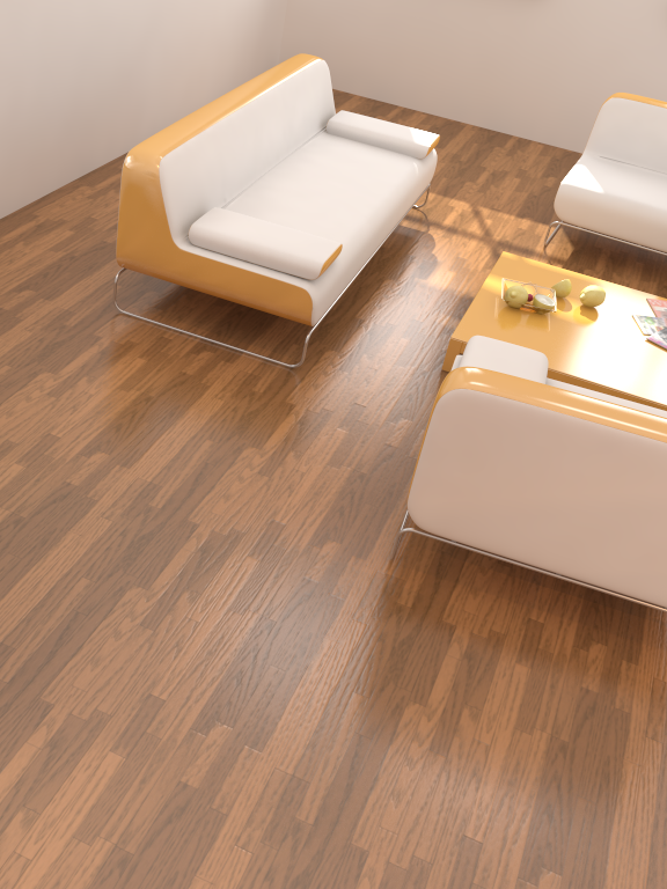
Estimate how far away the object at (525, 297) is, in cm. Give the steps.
Edges: (501, 291), (557, 301)
Real size ≈ 23.7 cm
Apparent size = √((557 − 501)² + (301 − 291)²) = 57 px
Focal length ≈ 1030 px
Depth = focal length × real size / apparent size = 1030 × 23.7 / 57 = 428.3 cm
